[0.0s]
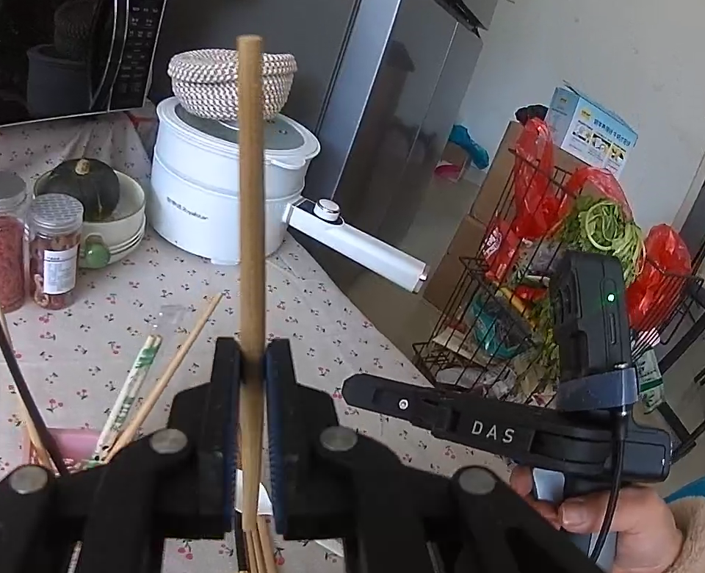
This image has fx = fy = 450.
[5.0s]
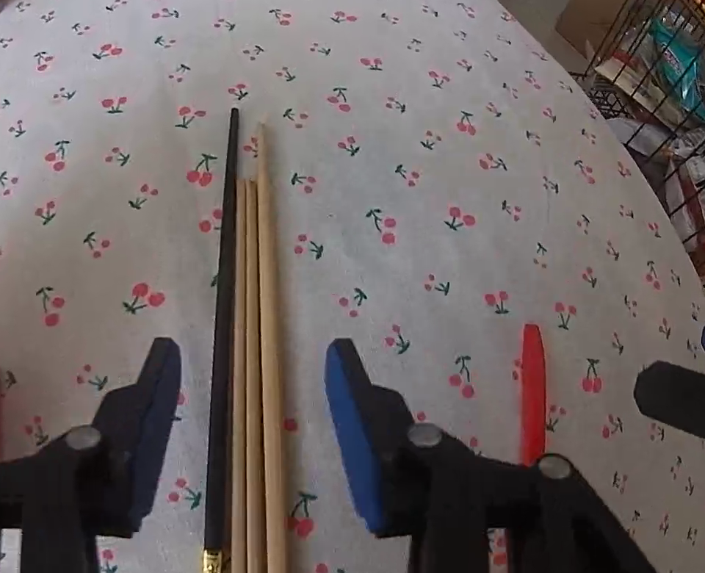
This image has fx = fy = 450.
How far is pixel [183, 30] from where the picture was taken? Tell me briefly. Looks like 22.1 cm.
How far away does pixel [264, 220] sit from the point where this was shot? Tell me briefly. It's 18.6 cm away.
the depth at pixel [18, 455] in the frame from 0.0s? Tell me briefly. Estimated at 28.1 cm.
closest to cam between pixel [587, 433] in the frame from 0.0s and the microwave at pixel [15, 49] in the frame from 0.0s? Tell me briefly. Should be pixel [587, 433] in the frame from 0.0s.
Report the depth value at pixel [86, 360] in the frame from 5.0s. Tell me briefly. Estimated at 15.2 cm.
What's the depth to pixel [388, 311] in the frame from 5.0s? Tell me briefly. 19.1 cm, roughly.
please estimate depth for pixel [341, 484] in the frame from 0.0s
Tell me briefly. Roughly 7.9 cm from the viewpoint.
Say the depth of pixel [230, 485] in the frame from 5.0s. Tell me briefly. Around 14.9 cm.
